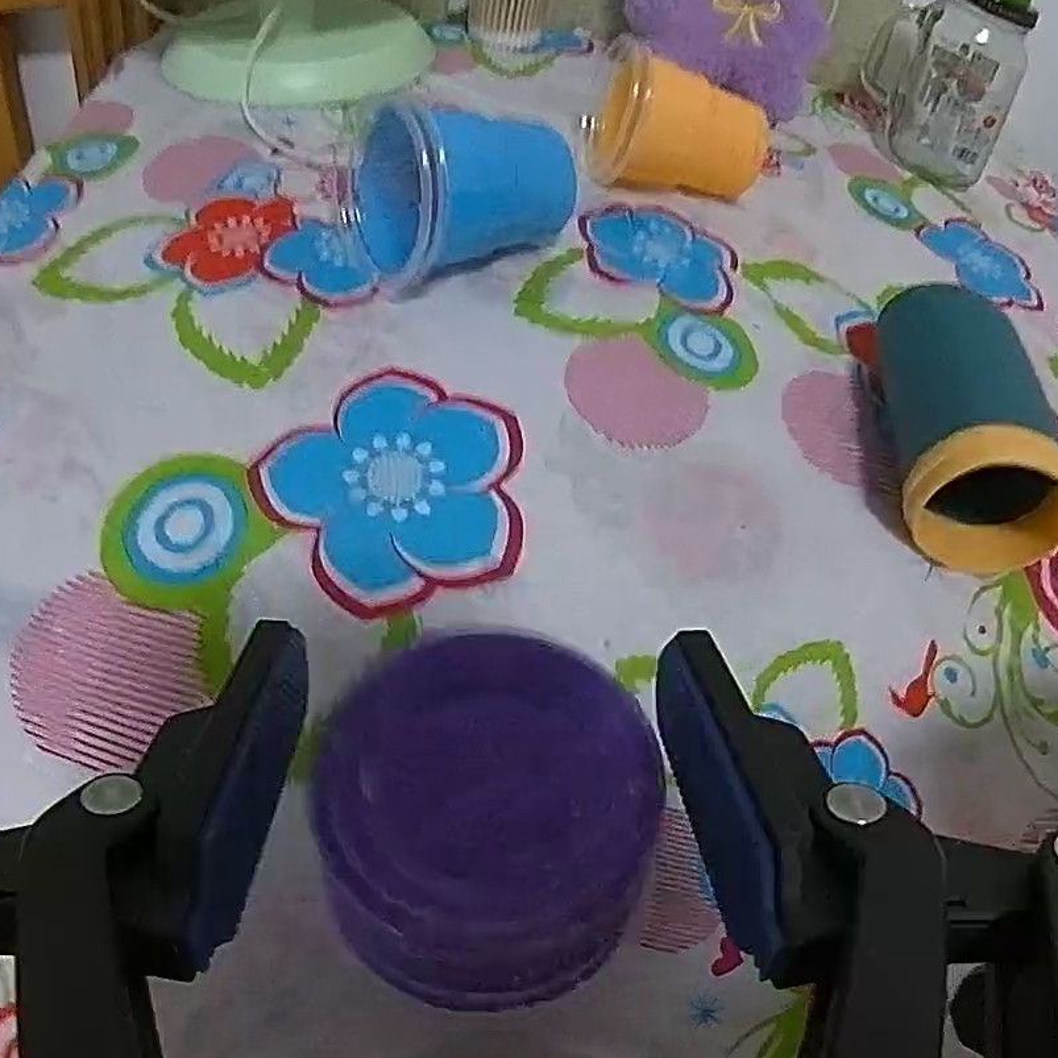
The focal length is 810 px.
Q1. From the camera's view, which of the two is not the leftmost: the blue cup at pixel (448, 186) or the orange cup at pixel (667, 127)?
A: the orange cup
B: the blue cup
A1. A

Q2. Would pushing the orange cup at pixel (667, 127) to the left, as seen from the camera, move it toward the blue cup at pixel (448, 186)?
A: no
B: yes
A2. B

